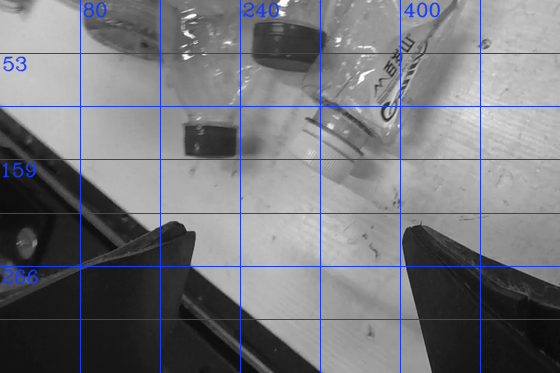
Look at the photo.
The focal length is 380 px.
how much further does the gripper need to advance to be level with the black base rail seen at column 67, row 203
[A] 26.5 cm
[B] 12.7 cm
B
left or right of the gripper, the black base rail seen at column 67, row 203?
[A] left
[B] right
A
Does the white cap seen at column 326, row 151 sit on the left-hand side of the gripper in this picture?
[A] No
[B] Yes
A
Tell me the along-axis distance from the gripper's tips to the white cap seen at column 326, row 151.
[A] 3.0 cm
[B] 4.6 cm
B
